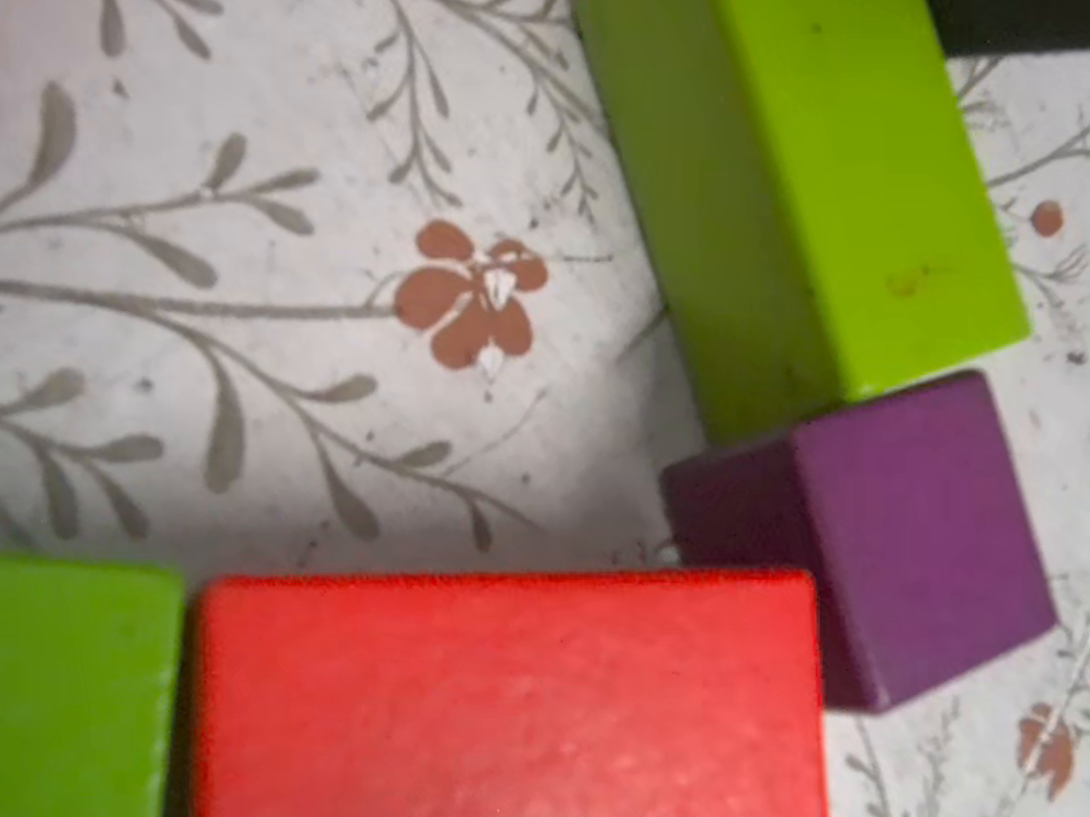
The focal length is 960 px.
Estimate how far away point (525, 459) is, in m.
0.116
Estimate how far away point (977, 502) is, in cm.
10.5
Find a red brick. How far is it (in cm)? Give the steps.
Location: (506, 767)
Edges: (192, 781), (823, 755)
Apparent size = √((823 - 192)² + (781 - 755)²) = 632 px
Actual size ≈ 5.7 cm
Depth = focal length · actual size / apparent size = 960 · 5.7 / 632 = 8.7 cm
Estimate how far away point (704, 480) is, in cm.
11.2
